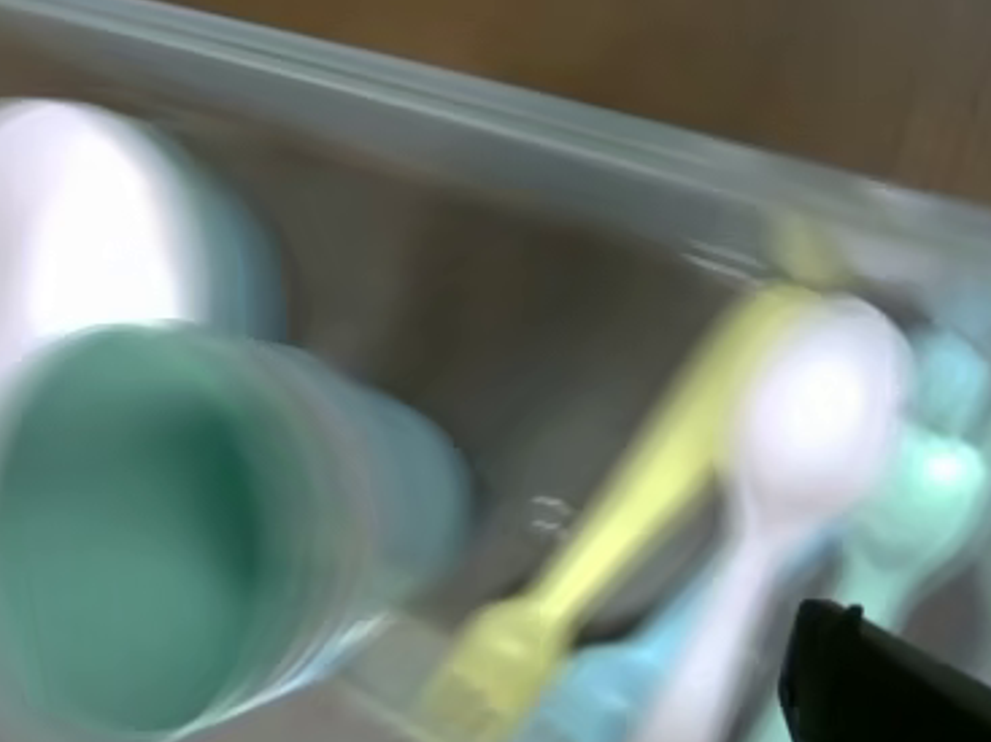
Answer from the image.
**Please estimate how far the yellowish utensil handle lies ahead of the gripper tips along its pointing axis. [millimeters]**
115 mm.

**Do I correct left or right to get aligned with the yellowish utensil handle?**
Right.

